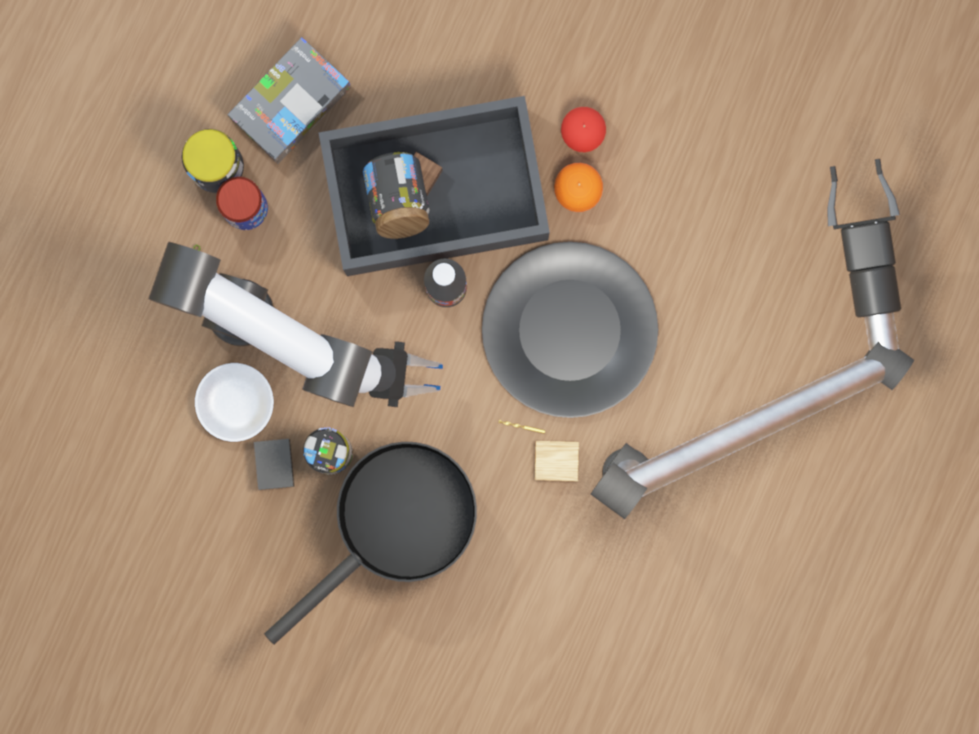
How long would a straight line from the bottle at x=445, y=283 to point x=6, y=149 be? A rough figure will do. Tell me briefly. Answer: Around 0.7 m.
Depth estimate for the block at x=556, y=461, please. A rough figure will do. Tell me briefly. Answer: Somewhere near 4.5 m.
How far is the block at x=556, y=461 located from the can at x=241, y=203? A rough figure will do. Answer in a sentence. Answer: They're about 0.6 m apart.
What's the spatial distance between point x=291, y=151 and the pot at x=396, y=520? A rough figure will do. Tell me briefly. Answer: About 0.6 m.
From this vantage point, how far off is the bottle at x=445, y=283? A rough figure will do. Answer in a sentence. Answer: The camera is 4.3 m from the bottle at x=445, y=283.
What's the distance to the pot at x=396, y=520 from the camera position? A rough figure will do. Tell me briefly. Answer: Somewhere near 4.5 m.
